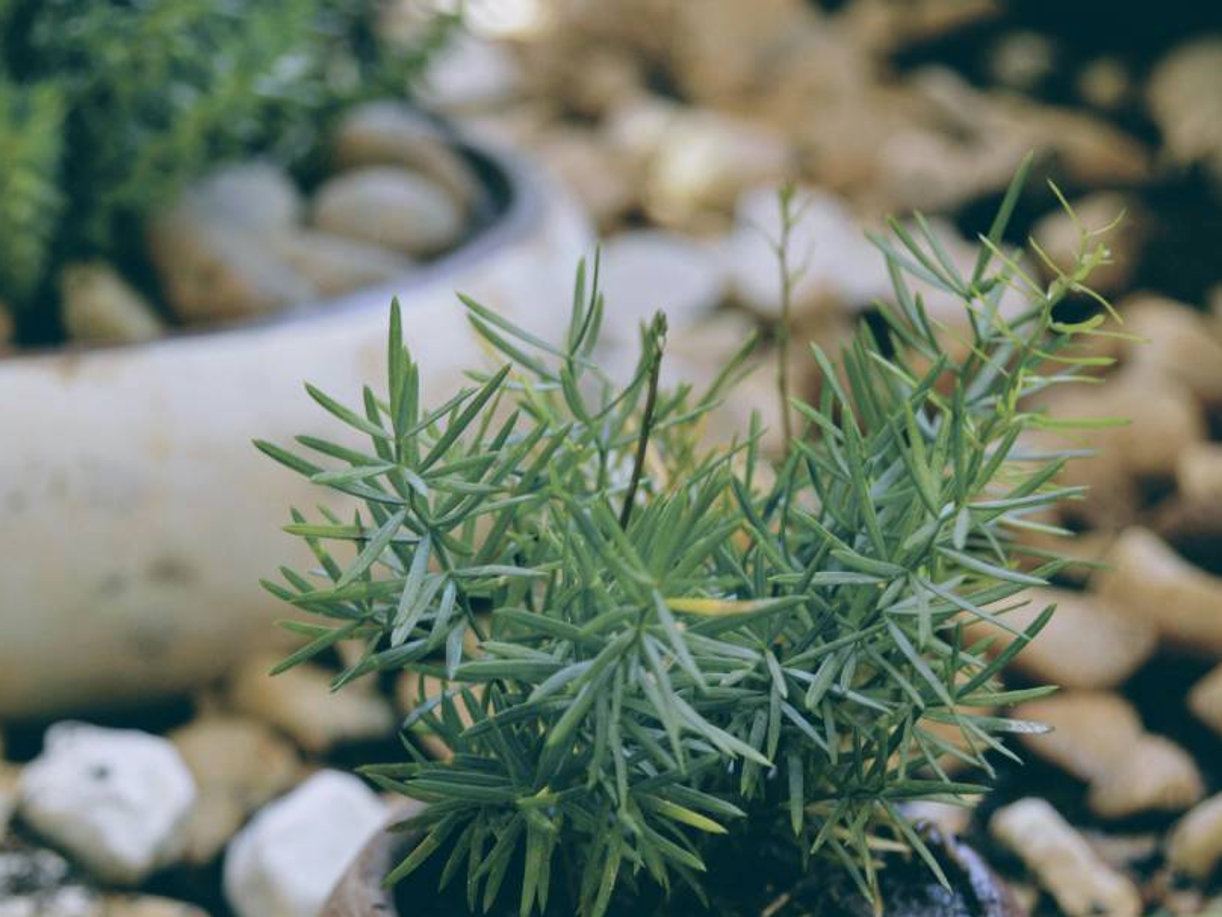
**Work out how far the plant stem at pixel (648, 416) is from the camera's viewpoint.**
Its depth is about 502 mm.

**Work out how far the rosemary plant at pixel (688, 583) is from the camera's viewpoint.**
Its depth is about 480 mm.

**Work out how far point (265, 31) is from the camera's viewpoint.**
Its depth is about 787 mm.

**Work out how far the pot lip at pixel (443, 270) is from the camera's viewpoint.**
Its depth is about 762 mm.

